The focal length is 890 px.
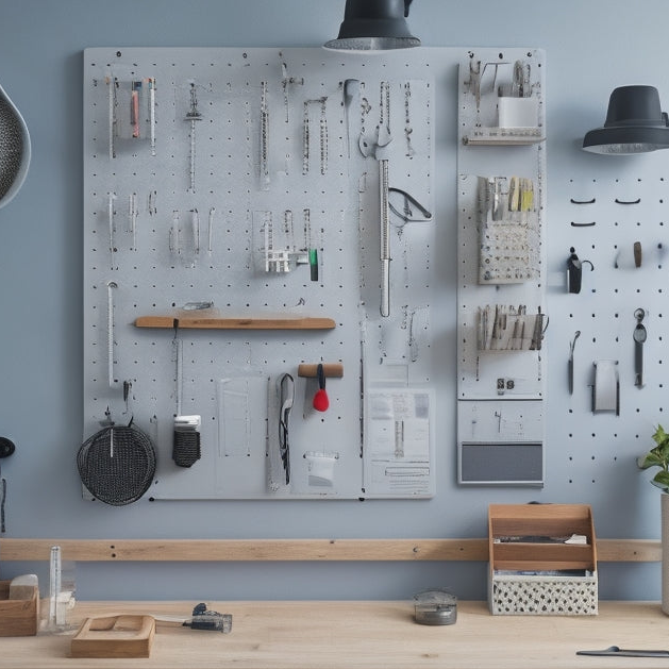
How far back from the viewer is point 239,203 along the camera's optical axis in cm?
236

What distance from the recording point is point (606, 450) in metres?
2.40

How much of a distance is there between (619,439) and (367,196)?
0.94 metres

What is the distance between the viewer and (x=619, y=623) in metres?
2.18

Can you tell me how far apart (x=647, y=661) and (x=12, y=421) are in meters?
1.66

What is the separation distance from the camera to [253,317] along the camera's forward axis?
235cm

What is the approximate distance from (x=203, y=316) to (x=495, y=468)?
0.88 metres

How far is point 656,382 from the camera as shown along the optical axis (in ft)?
7.85

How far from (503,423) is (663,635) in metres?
0.63

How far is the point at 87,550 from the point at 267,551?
47 centimetres

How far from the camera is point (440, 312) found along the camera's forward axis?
7.80 ft

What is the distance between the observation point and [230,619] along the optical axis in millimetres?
2122

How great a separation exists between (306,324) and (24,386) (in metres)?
0.77

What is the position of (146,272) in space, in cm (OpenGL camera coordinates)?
(-50, 16, -235)

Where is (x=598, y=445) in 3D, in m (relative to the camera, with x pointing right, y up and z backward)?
(0.71, -0.30, -2.40)

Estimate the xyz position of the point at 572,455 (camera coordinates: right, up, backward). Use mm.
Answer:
(641, -326, -2399)

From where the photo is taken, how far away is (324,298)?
7.75ft

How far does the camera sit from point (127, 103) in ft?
7.67
